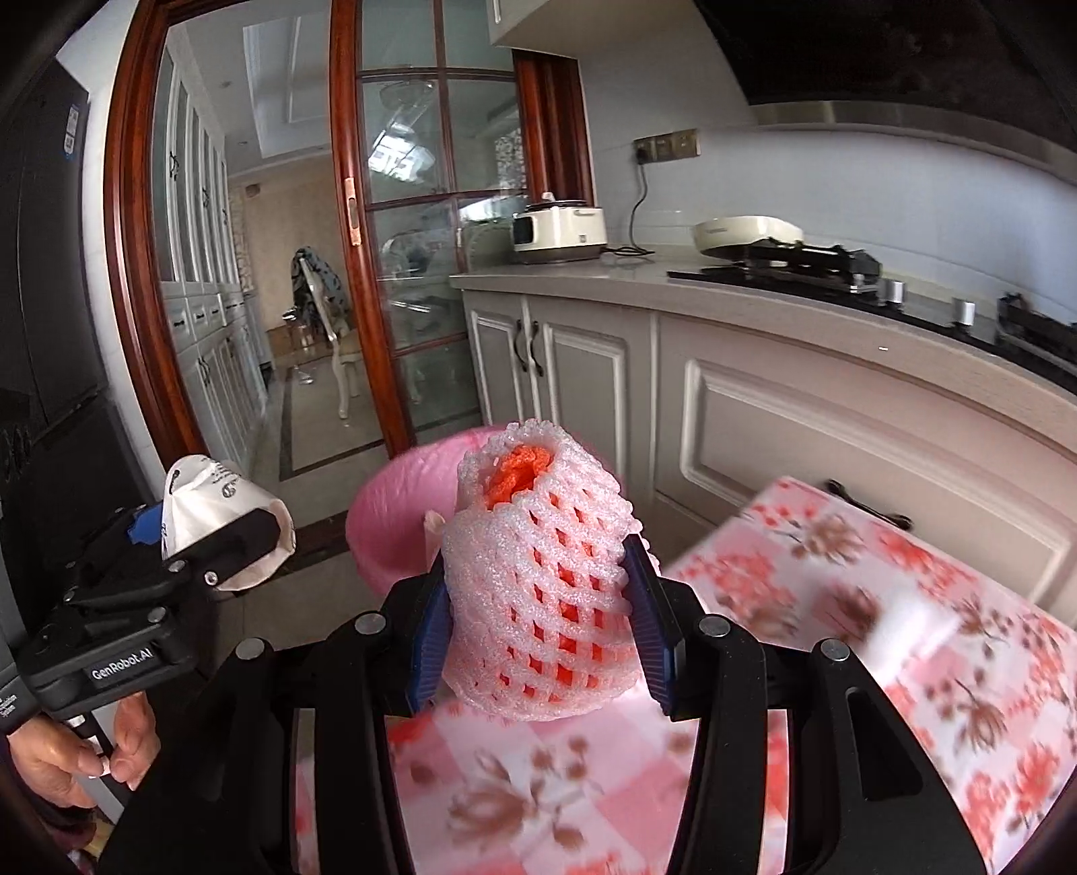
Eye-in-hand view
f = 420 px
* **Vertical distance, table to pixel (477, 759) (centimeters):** 0.0
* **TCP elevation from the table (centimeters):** 18.0
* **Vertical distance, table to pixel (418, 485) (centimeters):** 4.7
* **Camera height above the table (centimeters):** 27.1
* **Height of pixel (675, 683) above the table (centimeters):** 20.0
